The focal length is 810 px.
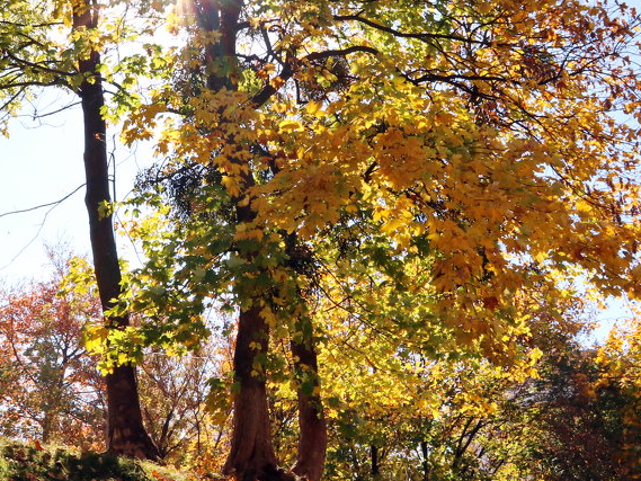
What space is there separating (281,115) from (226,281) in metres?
2.38

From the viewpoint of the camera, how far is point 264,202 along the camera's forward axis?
687 cm

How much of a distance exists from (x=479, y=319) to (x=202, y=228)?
5448 mm

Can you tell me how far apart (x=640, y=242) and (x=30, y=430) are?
96.2 feet

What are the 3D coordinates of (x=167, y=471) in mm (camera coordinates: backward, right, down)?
(-11174, -2093, 3130)

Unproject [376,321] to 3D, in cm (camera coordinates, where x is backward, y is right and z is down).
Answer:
(-1160, 78, 113)

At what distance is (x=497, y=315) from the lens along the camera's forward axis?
9.71 meters

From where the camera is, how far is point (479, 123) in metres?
9.93

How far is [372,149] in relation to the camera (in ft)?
22.9

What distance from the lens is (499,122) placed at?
396 inches

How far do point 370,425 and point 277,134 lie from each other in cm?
511

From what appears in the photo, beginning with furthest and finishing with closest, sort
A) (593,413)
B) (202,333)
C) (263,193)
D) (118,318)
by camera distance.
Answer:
1. (593,413)
2. (118,318)
3. (202,333)
4. (263,193)

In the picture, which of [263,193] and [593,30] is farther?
[593,30]

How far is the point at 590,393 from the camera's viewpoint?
72.2 ft

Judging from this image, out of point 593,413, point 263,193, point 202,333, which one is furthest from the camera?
point 593,413

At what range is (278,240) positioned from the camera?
8259mm

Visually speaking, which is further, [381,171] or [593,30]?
[593,30]

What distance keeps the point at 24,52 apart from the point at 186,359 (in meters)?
20.7

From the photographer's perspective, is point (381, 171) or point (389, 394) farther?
point (389, 394)

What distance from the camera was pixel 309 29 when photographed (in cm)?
910

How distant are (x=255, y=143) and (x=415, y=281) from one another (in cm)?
365

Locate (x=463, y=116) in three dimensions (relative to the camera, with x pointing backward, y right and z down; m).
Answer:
(-9.06, 1.58, -1.38)

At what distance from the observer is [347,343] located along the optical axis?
13950 millimetres
